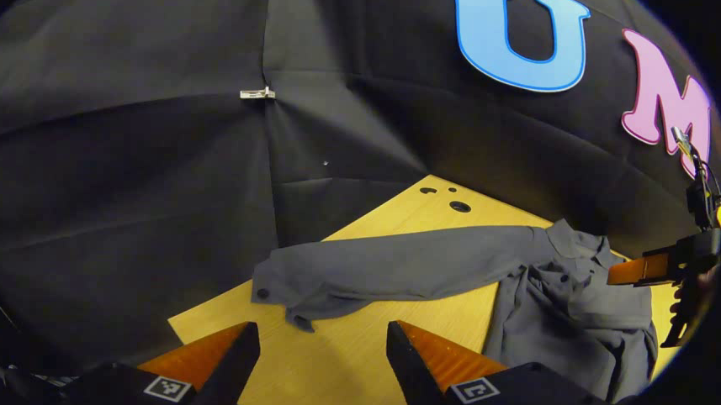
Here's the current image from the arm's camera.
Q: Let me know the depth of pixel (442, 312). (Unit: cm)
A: 33.0 cm
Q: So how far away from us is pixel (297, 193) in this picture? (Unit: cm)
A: 76.9 cm
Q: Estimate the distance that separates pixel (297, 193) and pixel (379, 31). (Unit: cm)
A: 56.7 cm
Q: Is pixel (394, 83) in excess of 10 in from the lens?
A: yep
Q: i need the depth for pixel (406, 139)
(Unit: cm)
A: 75.3 cm
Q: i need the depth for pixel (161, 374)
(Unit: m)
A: 0.065 m
